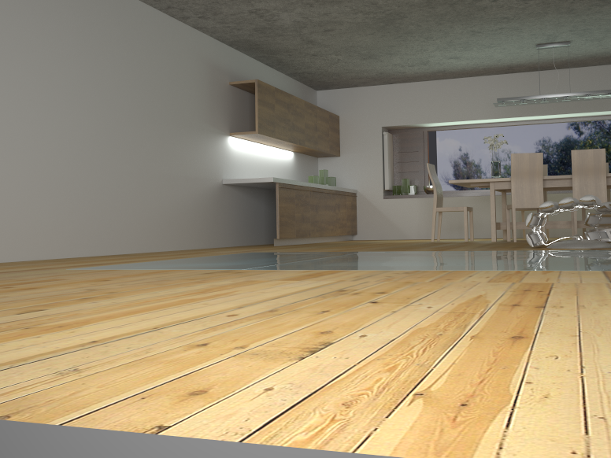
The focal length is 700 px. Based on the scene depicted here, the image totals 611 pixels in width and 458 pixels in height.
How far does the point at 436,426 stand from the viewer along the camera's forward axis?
735 mm

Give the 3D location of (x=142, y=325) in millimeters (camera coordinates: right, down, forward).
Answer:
(-361, 213, 1573)

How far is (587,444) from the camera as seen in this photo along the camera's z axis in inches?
26.1

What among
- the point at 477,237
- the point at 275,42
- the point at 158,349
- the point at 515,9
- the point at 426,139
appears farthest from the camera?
the point at 426,139

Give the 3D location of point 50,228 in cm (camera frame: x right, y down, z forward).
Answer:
(-201, -1, 560)

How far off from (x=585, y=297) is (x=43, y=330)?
55.0 inches

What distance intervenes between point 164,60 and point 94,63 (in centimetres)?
114

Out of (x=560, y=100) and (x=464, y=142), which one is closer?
(x=560, y=100)

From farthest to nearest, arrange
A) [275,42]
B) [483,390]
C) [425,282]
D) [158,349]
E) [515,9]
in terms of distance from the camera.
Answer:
[275,42], [515,9], [425,282], [158,349], [483,390]

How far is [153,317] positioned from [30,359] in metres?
0.53

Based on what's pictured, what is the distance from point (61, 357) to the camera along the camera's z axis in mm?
1193

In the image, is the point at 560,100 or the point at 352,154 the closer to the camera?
the point at 560,100

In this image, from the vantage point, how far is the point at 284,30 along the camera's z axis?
7796mm

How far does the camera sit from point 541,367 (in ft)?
3.34

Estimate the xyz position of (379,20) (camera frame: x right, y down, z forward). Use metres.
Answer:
(0.80, -2.27, 7.47)

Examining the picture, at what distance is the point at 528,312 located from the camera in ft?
5.41

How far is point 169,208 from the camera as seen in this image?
7204 millimetres

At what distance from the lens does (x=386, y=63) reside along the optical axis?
31.0ft

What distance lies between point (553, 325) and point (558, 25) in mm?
7169

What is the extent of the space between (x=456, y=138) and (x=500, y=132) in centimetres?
69

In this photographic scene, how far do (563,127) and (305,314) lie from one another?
31.6ft

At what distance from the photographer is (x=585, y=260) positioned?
12.4ft

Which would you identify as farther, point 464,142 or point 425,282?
point 464,142
